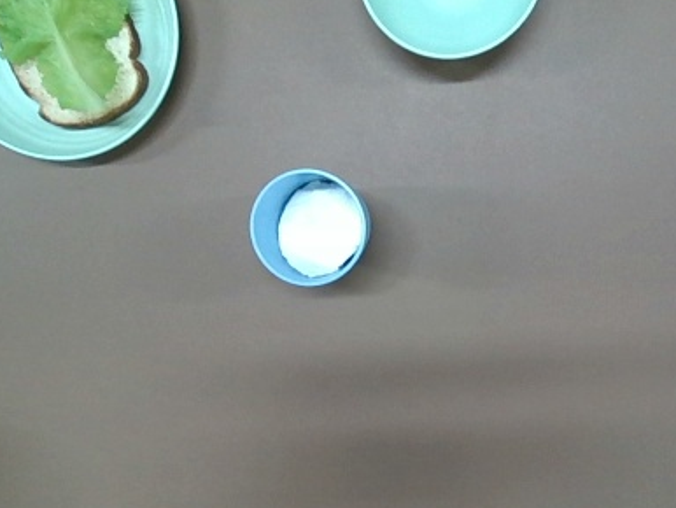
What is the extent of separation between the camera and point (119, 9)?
56.2 cm

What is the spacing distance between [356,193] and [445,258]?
0.090 m

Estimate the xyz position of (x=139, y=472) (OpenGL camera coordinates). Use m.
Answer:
(-0.173, -0.192, -0.609)

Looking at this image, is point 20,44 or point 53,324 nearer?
point 20,44

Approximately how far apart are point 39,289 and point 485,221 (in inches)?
15.16

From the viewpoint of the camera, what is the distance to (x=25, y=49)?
1.853 feet

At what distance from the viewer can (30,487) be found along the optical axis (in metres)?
0.627

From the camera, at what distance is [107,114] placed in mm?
562

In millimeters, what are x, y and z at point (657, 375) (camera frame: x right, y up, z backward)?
(263, -100, -529)

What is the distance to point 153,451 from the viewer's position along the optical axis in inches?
23.84

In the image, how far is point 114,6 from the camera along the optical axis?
560 mm

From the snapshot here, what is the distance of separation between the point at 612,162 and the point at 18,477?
0.581 m

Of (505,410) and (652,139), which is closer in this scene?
(652,139)

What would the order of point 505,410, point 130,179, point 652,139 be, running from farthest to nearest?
point 130,179 > point 505,410 > point 652,139

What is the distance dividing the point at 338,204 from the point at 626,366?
0.891 ft

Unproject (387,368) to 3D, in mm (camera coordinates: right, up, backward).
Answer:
(43, -96, -566)

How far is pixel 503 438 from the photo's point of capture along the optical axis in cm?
55.4

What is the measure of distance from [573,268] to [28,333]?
0.468 m

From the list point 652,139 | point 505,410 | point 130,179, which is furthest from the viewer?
point 130,179

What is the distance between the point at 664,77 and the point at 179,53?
0.389 meters

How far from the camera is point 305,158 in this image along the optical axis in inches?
22.27

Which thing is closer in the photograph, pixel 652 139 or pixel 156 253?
pixel 652 139

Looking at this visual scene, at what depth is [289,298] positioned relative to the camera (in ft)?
1.889
